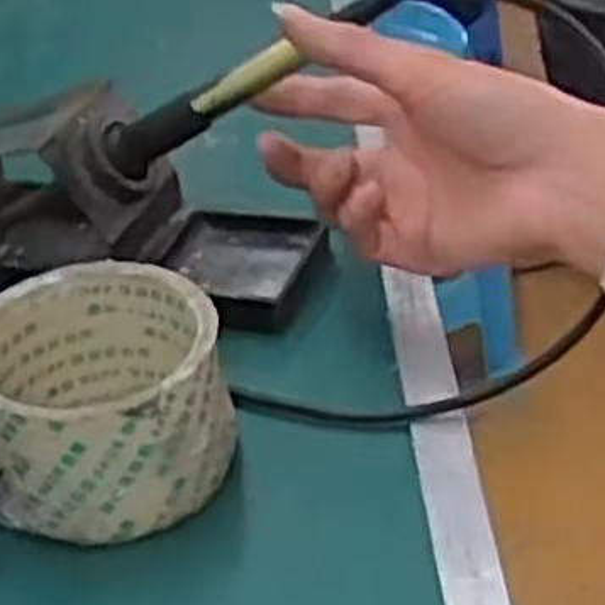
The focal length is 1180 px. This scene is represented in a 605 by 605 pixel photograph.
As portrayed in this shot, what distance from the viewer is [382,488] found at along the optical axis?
0.393 metres

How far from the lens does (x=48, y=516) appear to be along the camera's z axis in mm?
376

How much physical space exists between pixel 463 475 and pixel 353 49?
0.517 ft

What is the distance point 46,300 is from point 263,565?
12.3 centimetres

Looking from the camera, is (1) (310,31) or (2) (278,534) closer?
(2) (278,534)

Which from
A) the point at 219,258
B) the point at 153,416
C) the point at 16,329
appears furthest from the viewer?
the point at 219,258

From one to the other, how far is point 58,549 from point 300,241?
19.3 cm

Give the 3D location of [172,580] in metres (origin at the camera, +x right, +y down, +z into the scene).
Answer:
(-0.041, 0.088, 0.366)

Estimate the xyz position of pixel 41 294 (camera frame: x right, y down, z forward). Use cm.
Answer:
(-9.0, -0.3, 41.2)

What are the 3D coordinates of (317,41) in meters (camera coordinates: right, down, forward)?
(0.006, -0.093, 0.434)

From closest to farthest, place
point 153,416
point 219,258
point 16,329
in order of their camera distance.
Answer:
point 153,416, point 16,329, point 219,258

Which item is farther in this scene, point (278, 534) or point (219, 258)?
point (219, 258)

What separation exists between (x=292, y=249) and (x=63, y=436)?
0.183m

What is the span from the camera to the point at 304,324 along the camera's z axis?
47.1 centimetres

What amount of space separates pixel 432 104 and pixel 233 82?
0.277 ft

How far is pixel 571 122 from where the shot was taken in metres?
0.410

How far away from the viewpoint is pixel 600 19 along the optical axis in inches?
65.75

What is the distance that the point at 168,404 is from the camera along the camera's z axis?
1.186ft

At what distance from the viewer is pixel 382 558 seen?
0.367 meters

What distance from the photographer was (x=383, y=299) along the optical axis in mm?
492

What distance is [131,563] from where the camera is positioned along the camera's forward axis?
37.3 cm

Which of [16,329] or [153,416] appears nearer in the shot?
[153,416]

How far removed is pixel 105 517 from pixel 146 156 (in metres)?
0.175
